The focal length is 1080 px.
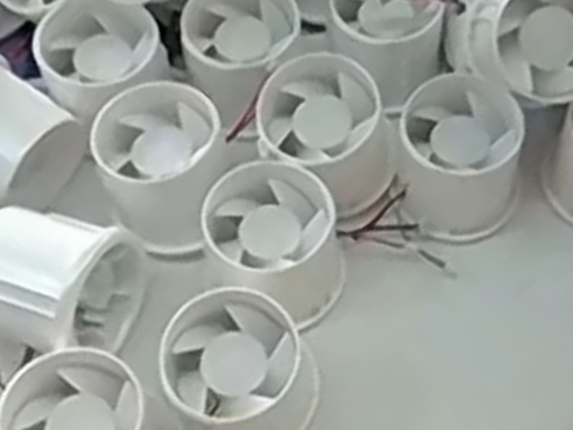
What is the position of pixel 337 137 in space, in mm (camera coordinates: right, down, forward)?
(21, -32, 447)

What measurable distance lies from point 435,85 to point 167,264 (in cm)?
13.8

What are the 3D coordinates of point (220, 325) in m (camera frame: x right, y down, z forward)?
(-0.025, 0.042, 0.412)

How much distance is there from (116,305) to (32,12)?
0.139m

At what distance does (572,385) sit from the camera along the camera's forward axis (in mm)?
439

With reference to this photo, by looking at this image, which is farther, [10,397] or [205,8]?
[205,8]

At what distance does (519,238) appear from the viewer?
0.462 meters

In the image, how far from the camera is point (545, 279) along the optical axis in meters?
0.457

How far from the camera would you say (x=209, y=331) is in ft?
1.340

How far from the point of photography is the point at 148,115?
459 mm

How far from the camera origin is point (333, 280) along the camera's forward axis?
1.488 feet

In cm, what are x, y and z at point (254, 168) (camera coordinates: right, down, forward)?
(-1.3, -1.8, 43.5)

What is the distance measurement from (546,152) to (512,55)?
0.064 meters

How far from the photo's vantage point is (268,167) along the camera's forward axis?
0.435m

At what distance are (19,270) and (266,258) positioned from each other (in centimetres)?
9.6

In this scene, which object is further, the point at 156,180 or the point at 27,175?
the point at 27,175

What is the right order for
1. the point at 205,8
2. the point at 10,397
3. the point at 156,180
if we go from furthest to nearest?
1. the point at 205,8
2. the point at 156,180
3. the point at 10,397

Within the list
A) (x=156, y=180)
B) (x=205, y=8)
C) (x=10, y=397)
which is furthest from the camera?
(x=205, y=8)

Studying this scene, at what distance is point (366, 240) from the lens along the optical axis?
0.459 meters

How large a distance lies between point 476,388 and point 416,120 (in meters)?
0.115

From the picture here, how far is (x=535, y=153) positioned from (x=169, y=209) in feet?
0.531

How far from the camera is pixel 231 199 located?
438 millimetres
